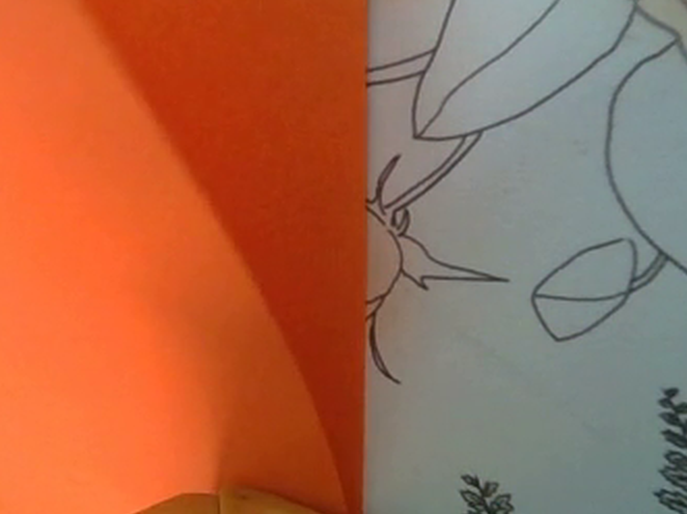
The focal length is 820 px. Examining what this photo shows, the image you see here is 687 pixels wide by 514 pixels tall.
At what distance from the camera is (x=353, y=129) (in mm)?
73

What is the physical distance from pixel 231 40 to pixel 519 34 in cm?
2.5

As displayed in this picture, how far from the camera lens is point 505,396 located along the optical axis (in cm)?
7.5

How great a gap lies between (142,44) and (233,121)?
12 mm

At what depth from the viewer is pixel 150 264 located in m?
0.08

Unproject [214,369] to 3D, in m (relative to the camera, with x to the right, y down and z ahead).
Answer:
(-0.014, 0.012, 0.086)

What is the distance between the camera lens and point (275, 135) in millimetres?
74

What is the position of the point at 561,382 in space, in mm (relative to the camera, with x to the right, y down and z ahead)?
(18, 11, 73)

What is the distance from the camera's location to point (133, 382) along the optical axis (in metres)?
0.09

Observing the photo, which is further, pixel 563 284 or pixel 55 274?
pixel 55 274

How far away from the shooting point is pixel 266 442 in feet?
0.28

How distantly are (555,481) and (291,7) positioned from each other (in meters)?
0.05

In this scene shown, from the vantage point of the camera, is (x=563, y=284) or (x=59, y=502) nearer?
(x=563, y=284)

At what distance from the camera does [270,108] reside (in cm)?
7.3

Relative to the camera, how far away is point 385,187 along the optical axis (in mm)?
74

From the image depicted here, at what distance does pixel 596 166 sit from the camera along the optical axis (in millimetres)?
66

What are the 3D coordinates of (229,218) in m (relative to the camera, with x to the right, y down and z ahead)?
(-0.011, -0.004, 0.078)

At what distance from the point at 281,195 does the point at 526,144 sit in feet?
0.07

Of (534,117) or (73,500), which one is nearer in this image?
(534,117)

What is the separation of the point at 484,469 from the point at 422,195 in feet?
0.09

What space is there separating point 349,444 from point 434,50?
0.04 meters
